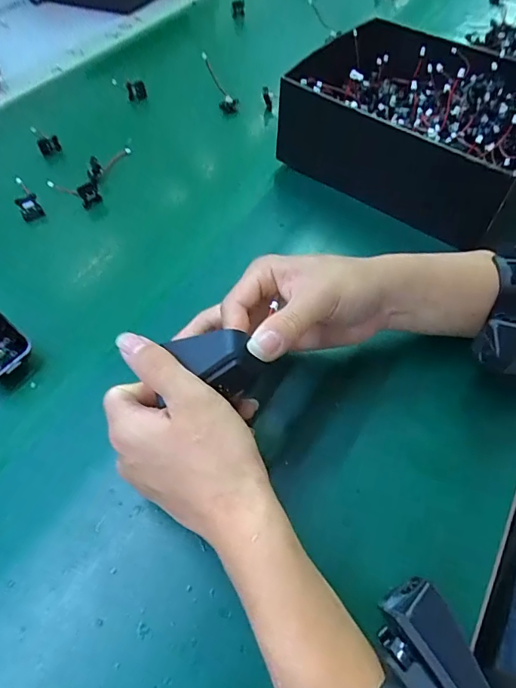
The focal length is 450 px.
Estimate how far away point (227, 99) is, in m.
0.565
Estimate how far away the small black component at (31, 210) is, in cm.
45.9
